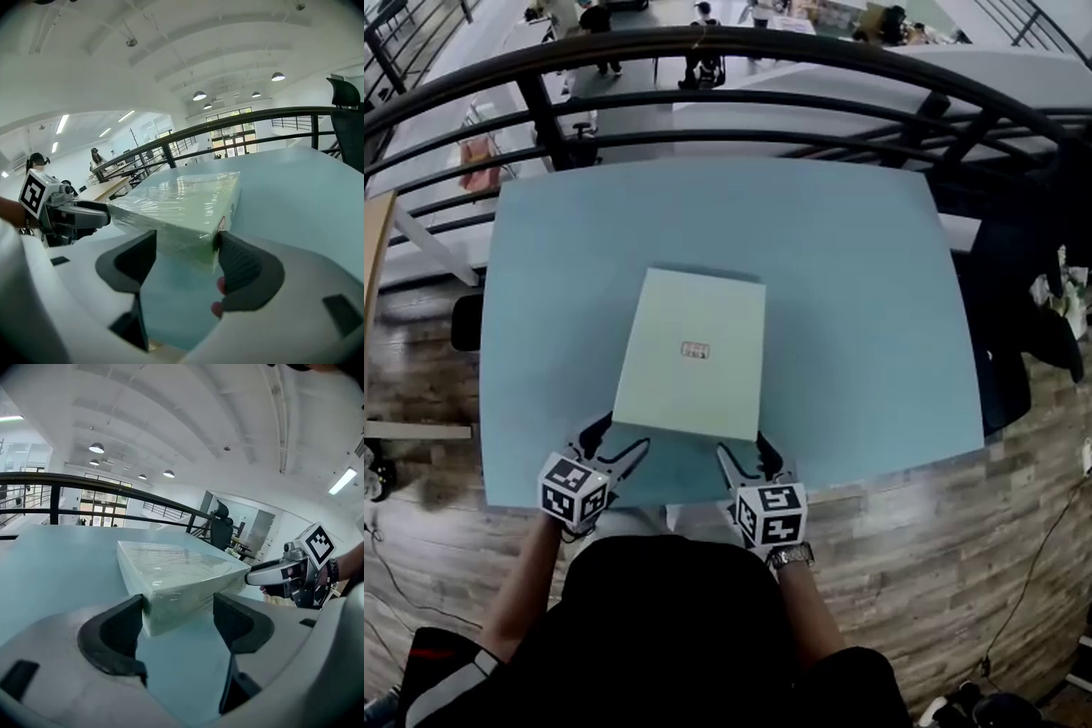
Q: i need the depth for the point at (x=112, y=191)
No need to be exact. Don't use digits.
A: Forty-one inches
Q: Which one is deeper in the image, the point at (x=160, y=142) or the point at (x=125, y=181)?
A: The point at (x=125, y=181)
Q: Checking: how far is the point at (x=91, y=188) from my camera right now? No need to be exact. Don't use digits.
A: Fifty-seven inches
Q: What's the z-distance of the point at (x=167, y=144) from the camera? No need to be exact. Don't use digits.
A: Forty inches
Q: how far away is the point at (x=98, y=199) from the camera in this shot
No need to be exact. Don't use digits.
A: Thirty-four inches
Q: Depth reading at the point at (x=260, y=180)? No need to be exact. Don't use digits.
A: Fifteen inches
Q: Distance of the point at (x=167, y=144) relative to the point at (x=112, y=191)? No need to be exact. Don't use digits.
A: Thirty inches
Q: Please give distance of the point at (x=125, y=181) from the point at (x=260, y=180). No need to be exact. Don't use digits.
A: Fifty-two inches
